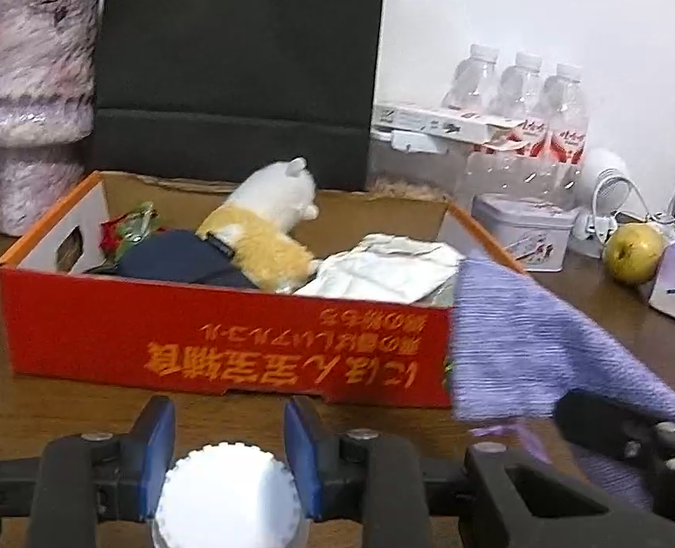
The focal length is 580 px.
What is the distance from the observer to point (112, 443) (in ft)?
0.32

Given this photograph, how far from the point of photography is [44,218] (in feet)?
1.15

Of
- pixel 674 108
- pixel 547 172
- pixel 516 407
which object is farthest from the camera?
pixel 674 108

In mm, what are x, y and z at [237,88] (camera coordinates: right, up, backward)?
(-86, 166, -497)

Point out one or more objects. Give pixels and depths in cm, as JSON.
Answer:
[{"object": "crumpled silver bag", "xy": [383, 265], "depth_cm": 38.8}, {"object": "tin", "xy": [522, 229], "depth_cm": 58.7}, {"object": "plush toy", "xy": [266, 223], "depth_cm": 43.6}, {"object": "white cap", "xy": [225, 515], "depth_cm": 12.0}, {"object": "apple", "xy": [632, 250], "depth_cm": 58.8}, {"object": "black paper bag", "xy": [242, 34], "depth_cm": 48.0}]

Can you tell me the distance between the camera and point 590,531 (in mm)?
69

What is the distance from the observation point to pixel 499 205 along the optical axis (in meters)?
0.59

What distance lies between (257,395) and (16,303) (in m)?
0.15

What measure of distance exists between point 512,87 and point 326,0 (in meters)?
0.27

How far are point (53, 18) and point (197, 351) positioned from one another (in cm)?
33.2

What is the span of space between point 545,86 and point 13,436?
26.51 inches

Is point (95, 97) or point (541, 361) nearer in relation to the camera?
point (541, 361)

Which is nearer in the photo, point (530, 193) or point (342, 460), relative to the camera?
point (342, 460)

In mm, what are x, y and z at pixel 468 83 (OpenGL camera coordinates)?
(157, 216, -639)

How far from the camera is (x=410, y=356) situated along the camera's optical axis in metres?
0.33

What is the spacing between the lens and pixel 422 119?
21.39 inches

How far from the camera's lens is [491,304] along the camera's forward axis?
8.35 inches

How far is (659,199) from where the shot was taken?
78.6 cm
